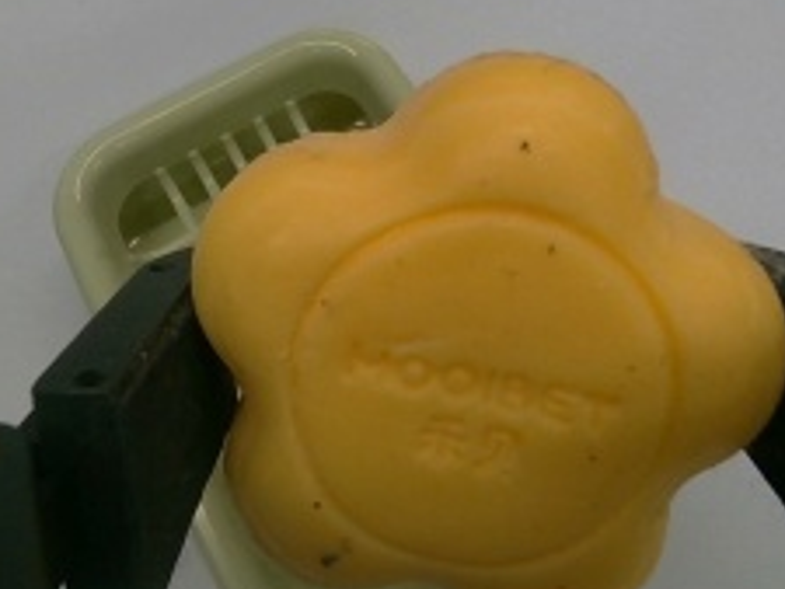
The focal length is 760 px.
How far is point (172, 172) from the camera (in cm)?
18.2
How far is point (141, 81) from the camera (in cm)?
21.3
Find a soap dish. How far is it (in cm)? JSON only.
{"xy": [144, 176], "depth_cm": 17.9}
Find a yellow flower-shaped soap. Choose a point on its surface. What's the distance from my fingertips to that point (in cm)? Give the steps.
Where the fingertips would meet: at (459, 301), depth ≈ 11.4 cm
Yellow flower-shaped soap: at (493, 329), depth ≈ 6.8 cm
Forward = object depth − fingertip depth = 6.8 − 11.4 = -4.6 cm
Right of the fingertips ≈ -0.1 cm
Down from the fingertips ≈ 0.0 cm
Distance = √(forward² + right² + down²) = √((-4.6)² + (-0.1)² + 0.0²) = 4.6 cm
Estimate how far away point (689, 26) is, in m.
0.214
